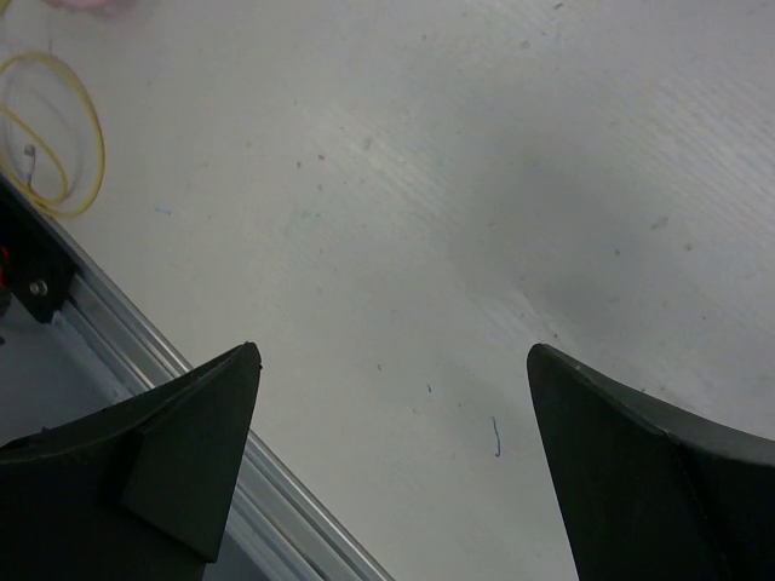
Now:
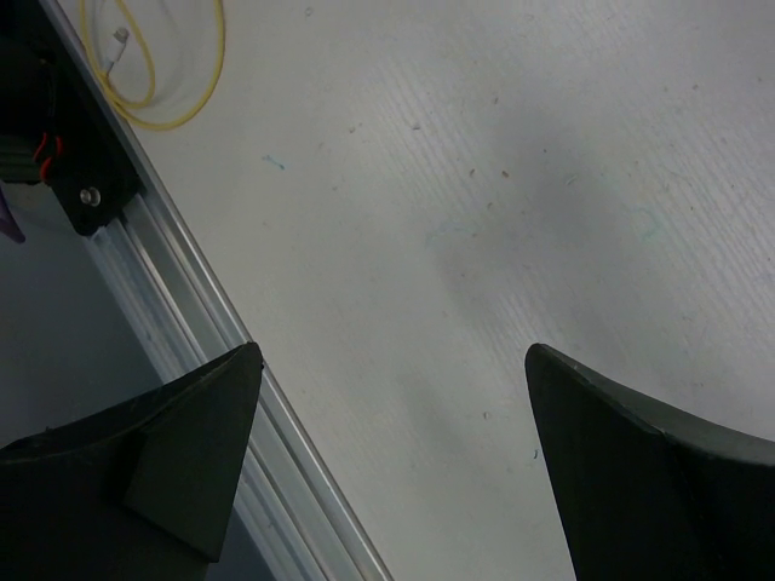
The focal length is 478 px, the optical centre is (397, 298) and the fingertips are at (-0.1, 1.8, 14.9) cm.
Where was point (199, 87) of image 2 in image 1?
[96, 170]
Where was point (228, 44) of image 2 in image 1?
[101, 122]
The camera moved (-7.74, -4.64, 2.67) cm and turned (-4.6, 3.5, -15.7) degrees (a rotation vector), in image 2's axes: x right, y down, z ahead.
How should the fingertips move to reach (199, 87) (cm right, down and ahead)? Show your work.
In image 1: (96, 170)
Lens distortion: small
With the camera's turn undone = (96, 170) rotated by (4.6, -3.5, 15.7) degrees = (99, 35)
Shift in x = 99 − 199 = -100 px
Pixels from centre = 99 − 397 = -298 px
Depth = (focal length × move right − pixels from centre × move ahead) / shift = (478 × (-7.74) − (-298) × 2.67) / (-100) = (-3699.72 − (-795.66)) / (-100) = -2904.06 / (-100) = 29.0 cm
Right of the camera ≈ -12.2 cm
Down from the camera ≈ -12.9 cm
From the fingertips = (right, down, depth) − fingertips = (-12.2, -12.9, 29.0) − (-0.1, 1.8, 14.9) = (-12.1, -14.7, 14.1) cm
Between the fingers? no
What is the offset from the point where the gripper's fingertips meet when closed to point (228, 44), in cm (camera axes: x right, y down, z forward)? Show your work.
In image 1: (101, 122)
Lens distortion: small
With the camera's turn undone = (101, 122) rotated by (4.6, -3.5, 15.7) degrees = (116, -15)
Shift in x = 116 − 228 = -112 px
Pixels from centre = 116 − 397 = -281 px
Depth = (focal length × move right − pixels from centre × move ahead) / shift = (478 × (-7.74) − (-281) × 2.67) / (-112) = (-3699.72 − (-750.27)) / (-112) = -2949.45 / (-112) = 26.3 cm
Right of the camera ≈ -9.4 cm
Down from the camera ≈ -14.2 cm
From the fingertips = (right, down, depth) − fingertips = (-9.4, -14.2, 26.3) − (-0.1, 1.8, 14.9) = (-9.3, -16.0, 11.4) cm
Between the fingers? no
